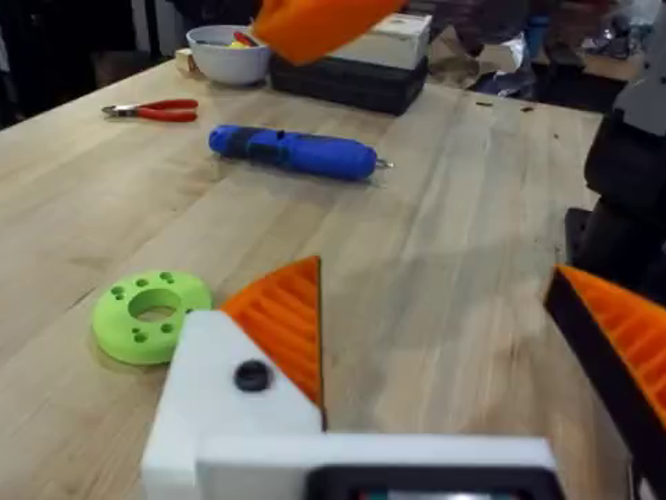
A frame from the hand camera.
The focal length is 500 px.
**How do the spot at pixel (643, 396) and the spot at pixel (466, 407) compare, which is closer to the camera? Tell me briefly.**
The spot at pixel (643, 396) is the nearer one.

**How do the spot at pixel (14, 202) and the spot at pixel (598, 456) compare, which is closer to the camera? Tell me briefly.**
The spot at pixel (598, 456) is the nearer one.

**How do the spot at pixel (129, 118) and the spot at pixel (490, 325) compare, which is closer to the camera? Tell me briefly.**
The spot at pixel (490, 325) is the nearer one.

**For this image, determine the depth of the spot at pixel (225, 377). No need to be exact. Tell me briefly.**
13 cm.

